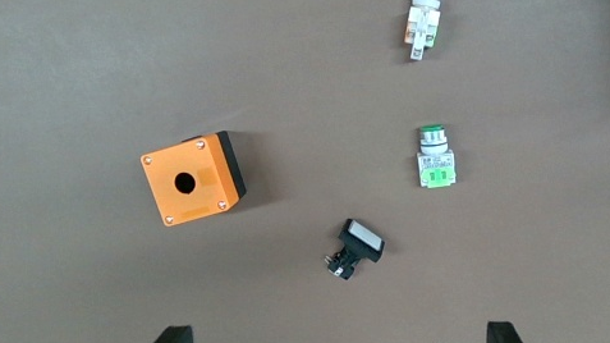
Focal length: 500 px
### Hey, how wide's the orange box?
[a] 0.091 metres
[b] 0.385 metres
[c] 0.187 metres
a

